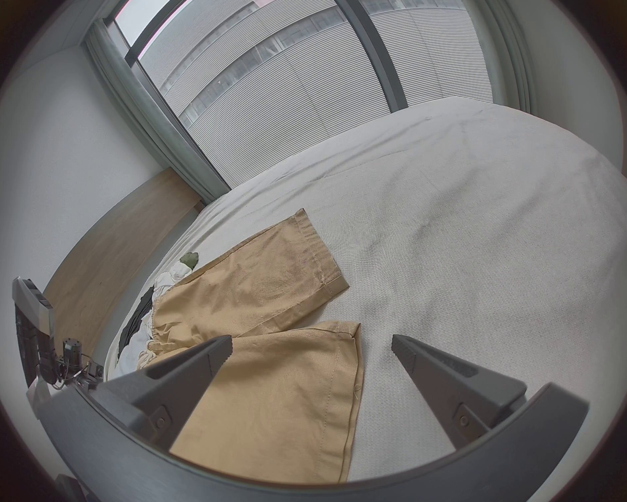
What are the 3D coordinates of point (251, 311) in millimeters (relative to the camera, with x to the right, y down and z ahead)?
(-81, 78, 211)

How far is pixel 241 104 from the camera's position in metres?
0.886

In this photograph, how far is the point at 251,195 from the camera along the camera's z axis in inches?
27.46

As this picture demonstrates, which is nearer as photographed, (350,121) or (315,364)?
(315,364)

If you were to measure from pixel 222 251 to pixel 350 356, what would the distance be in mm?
427

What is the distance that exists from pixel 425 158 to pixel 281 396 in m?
0.440

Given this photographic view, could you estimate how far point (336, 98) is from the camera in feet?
2.777

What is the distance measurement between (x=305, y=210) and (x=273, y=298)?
20.6 cm

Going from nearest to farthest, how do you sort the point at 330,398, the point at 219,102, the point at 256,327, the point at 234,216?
the point at 330,398 < the point at 256,327 < the point at 234,216 < the point at 219,102

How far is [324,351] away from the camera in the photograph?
13.8 centimetres

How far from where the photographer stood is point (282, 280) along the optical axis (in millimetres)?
236

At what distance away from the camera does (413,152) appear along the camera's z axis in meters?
0.321

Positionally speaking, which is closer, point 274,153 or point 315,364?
point 315,364

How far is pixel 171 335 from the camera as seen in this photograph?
25.6 centimetres

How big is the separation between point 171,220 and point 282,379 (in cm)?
135.8

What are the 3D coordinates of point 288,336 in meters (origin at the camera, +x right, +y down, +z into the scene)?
(-0.024, 0.082, 0.156)

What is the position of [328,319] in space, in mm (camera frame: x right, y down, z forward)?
(15, 69, 166)

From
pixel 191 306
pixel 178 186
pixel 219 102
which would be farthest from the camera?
pixel 178 186

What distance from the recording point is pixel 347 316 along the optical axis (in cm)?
15.8

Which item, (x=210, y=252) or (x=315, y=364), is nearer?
(x=315, y=364)

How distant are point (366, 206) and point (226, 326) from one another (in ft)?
0.886

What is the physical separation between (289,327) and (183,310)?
0.964 feet

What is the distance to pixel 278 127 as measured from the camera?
995 millimetres
